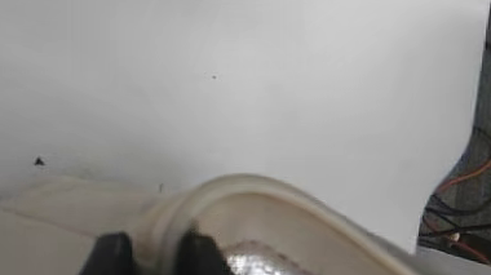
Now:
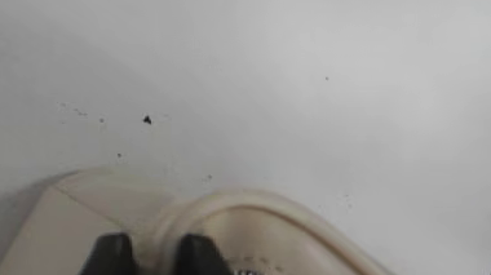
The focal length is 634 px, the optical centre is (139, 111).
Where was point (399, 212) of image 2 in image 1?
[315, 180]
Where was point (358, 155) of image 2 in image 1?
[261, 135]
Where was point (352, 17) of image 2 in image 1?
[223, 4]
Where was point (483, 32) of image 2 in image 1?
out of view
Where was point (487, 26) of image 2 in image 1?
out of view
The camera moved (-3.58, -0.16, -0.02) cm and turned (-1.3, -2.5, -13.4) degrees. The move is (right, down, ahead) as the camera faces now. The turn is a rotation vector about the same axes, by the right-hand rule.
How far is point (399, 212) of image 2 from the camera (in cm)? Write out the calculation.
Same point in image 1: (315, 180)
Lens distortion: small
With the camera's turn undone = (315, 180) rotated by (1.3, 2.5, 13.4) degrees = (325, 209)
Parallax in x = 325 − 399 = -74 px
Pixels from centre = 325 − 139 = 186 px
Depth = (focal length × move right − pixels from centre × move ahead) / parallax = (634 × (-3.58) − 186 × (-0.02)) / (-74) = (-2269.72 − (-3.72)) / (-74) = -2266 / (-74) = 30.6 cm
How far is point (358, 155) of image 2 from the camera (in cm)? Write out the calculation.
Same point in image 1: (261, 135)
Lens distortion: small
With the camera's turn undone = (261, 135) rotated by (1.3, 2.5, 13.4) degrees = (282, 152)
Parallax in x = 282 − 358 = -76 px
Pixels from centre = 282 − 139 = 143 px
Depth = (focal length × move right − pixels from centre × move ahead) / parallax = (634 × (-3.58) − 143 × (-0.02)) / (-76) = (-2269.72 − (-2.86)) / (-76) = -2266.86 / (-76) = 29.8 cm
